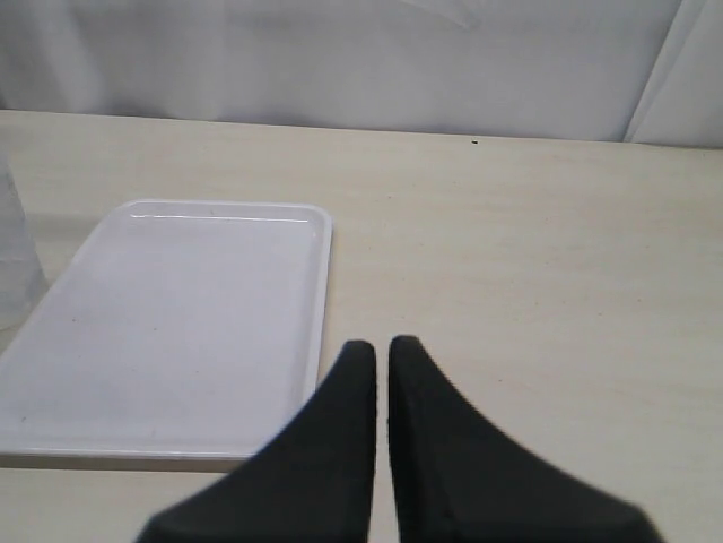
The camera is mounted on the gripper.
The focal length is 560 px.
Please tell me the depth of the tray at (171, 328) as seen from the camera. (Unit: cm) 40.0 centimeters
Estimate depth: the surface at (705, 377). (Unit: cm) 37.3 centimeters
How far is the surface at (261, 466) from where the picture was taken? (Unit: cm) 6.8 centimeters
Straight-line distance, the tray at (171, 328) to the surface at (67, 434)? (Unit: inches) 3.8 inches
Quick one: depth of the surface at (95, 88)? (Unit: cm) 71.3 centimeters
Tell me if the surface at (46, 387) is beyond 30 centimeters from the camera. Yes
